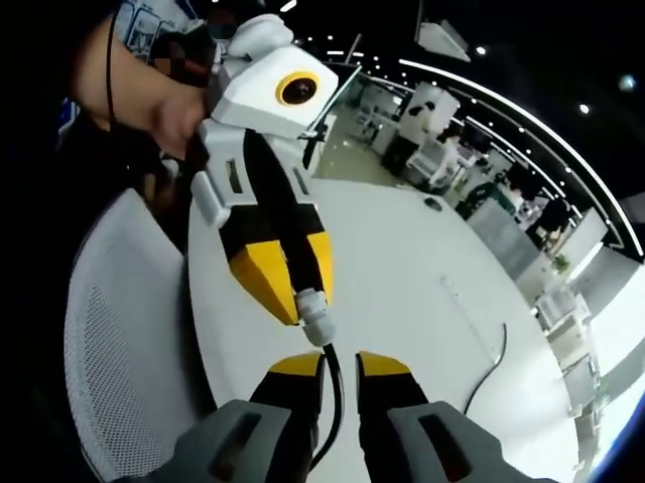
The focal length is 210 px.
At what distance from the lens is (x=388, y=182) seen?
2987mm

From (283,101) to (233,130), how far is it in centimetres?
3.6

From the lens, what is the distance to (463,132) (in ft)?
8.46

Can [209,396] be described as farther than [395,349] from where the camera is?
No

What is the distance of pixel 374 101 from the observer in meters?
4.21

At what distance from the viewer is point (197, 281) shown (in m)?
0.30

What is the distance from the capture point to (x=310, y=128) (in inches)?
20.46

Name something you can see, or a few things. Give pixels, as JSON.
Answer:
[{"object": "black cable", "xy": [338, 388]}]

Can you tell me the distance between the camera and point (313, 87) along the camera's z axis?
0.343ft

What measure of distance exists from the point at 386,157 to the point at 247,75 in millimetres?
3734

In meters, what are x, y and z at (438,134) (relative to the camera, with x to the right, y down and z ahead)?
(1.473, -1.596, 2.356)

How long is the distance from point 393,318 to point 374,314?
0.04 meters

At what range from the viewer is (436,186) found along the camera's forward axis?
2631mm

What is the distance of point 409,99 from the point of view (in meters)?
4.26

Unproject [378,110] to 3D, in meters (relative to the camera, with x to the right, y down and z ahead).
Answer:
(1.115, -3.352, 4.228)

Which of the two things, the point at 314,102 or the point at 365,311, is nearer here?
the point at 314,102

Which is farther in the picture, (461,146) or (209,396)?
(461,146)

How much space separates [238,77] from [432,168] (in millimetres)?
2913
